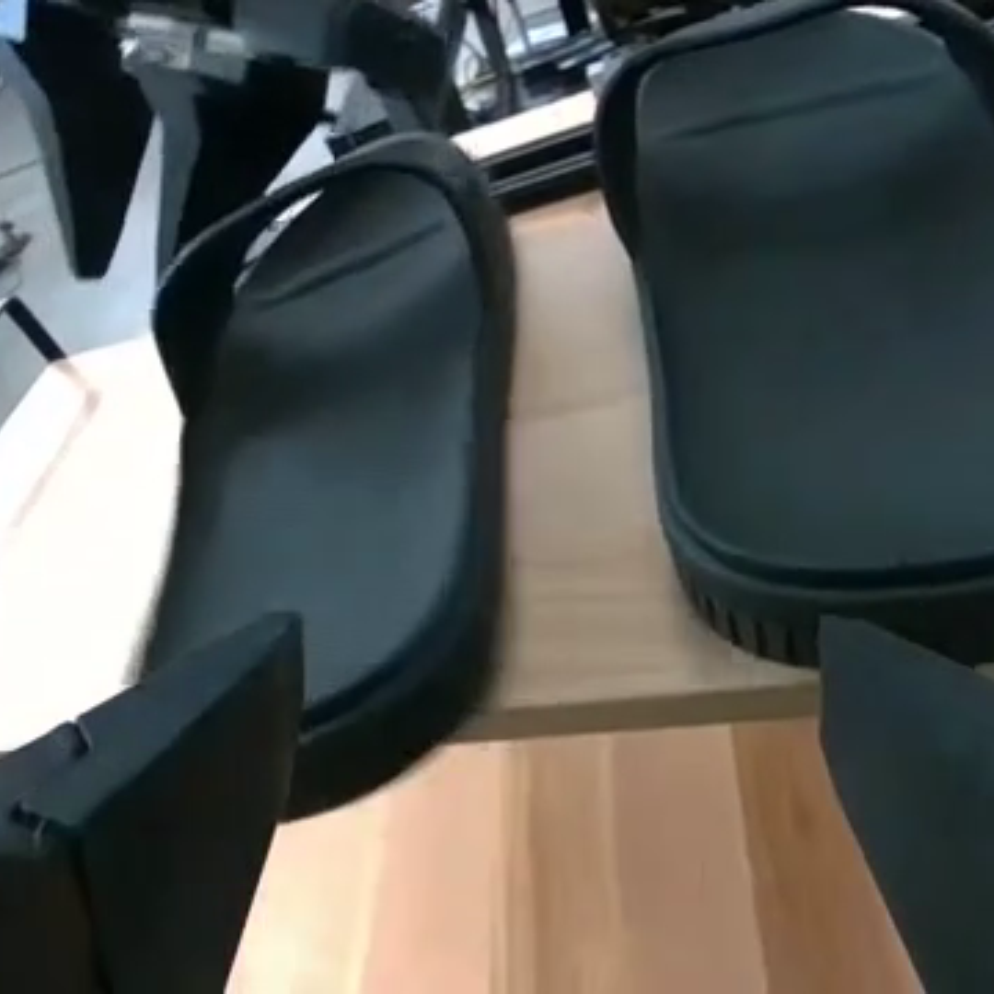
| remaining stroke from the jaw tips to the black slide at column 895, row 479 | 0.054 m |
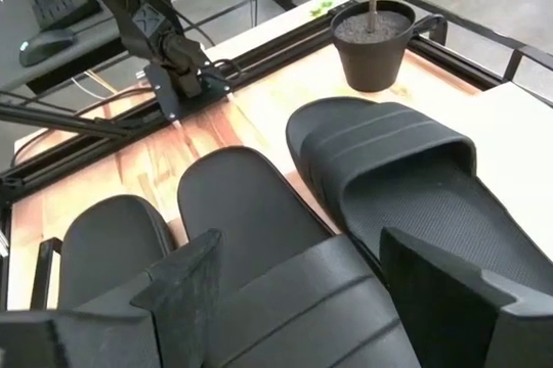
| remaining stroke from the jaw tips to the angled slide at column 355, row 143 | 0.105 m |
